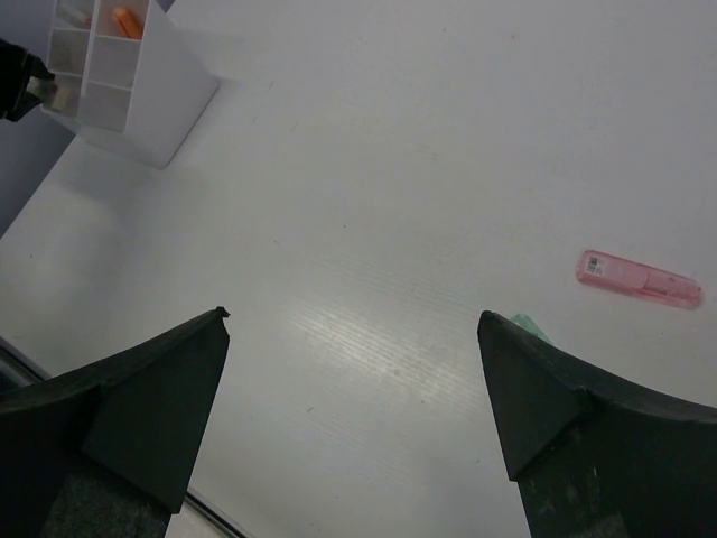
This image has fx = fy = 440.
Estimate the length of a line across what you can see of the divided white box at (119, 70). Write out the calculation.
Actual size ≈ 22.1 cm
Endpoints: (50, 46), (207, 102)
Size in the image = √((207 − 50)² + (102 − 46)²) = 167 px
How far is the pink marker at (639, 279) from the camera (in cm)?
33.3
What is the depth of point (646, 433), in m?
0.06
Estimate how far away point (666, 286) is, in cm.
32.3
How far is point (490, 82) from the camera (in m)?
0.46
